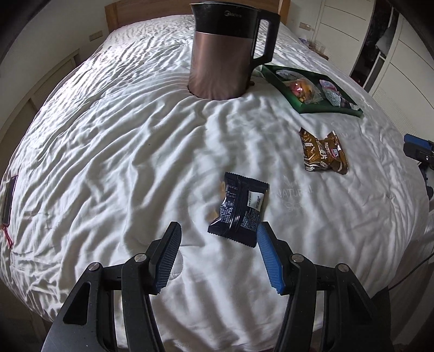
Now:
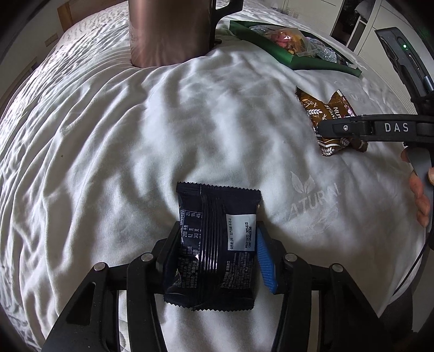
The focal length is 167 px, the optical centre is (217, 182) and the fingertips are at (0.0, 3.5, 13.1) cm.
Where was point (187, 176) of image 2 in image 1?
[230, 169]
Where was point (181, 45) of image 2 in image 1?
[227, 86]
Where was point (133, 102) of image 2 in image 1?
[198, 123]
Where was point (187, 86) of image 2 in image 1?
[231, 120]
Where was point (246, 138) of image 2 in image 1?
[261, 155]
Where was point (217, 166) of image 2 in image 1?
[245, 167]
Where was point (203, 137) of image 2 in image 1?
[239, 151]
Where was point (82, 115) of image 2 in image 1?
[163, 123]
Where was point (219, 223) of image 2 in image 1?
[244, 194]
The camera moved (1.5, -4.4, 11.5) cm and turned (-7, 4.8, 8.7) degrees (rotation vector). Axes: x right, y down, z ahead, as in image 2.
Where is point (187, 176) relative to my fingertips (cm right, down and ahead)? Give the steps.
Same point in image 1: (230, 169)
Lens distortion: small
Corrected for the turn = (230, 169) rotated by (7, -4.8, -8.7) degrees = (212, 148)
Disparity in y = 148 − 176 = -28 px
Pixels from centre = 148 − 182 = -34 px
Depth = (focal length × move down − pixels from centre × move ahead) / disparity = (167 × (-4.4) − (-34) × 11.5) / (-28) = (-734.8 − (-391)) / (-28) = -343.8 / (-28) = 12.3 cm
Right of the camera = (x − centre x) × depth / focal length = (187 − 217) × 12.3 / 167 = -2.2 cm
Down from the camera = (y − centre y) × depth / focal length = (176 − 182) × 12.3 / 167 = -0.4 cm
From the fingertips = (right, down, depth) − fingertips = (-2.2, -0.4, 12.3) − (0.0, 3.5, 13.1) = (-2.2, -3.9, -0.8) cm
Between the fingers? no
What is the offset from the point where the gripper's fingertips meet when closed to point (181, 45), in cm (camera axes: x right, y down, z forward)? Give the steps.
Same point in image 1: (227, 86)
Lens distortion: too large to triangulate
Depth ≈ 18.5 cm
Right of the camera ≈ -5.5 cm
Down from the camera ≈ -20.9 cm
From the fingertips = (right, down, depth) − fingertips = (-5.5, -20.9, 18.5) − (0.0, 3.5, 13.1) = (-5.5, -24.4, 5.4) cm
Between the fingers? no
